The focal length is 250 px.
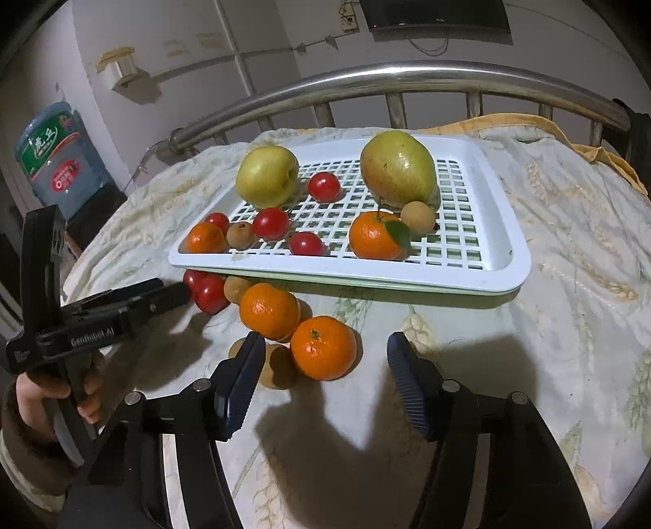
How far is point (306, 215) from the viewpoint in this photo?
253 mm

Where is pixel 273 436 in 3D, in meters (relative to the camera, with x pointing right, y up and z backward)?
(-0.028, -0.092, -0.117)

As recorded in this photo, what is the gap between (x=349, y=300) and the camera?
0.17 m

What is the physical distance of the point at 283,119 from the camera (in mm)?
1128

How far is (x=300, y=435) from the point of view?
0.12m

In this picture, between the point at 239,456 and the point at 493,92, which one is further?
the point at 493,92

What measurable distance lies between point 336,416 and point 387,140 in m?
0.21

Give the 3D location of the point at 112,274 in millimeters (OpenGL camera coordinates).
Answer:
(-336, -3, -294)

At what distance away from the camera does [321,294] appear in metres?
0.18

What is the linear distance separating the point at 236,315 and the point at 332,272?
89mm

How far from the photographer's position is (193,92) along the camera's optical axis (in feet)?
2.08

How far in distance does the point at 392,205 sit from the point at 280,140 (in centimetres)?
33.0

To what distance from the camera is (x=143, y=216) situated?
1.266 feet

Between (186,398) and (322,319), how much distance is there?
0.278ft

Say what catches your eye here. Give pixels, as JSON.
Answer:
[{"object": "bedspread", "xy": [570, 285]}]

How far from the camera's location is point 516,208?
0.573 feet

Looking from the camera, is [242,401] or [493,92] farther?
[493,92]

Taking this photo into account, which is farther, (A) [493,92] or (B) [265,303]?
(A) [493,92]
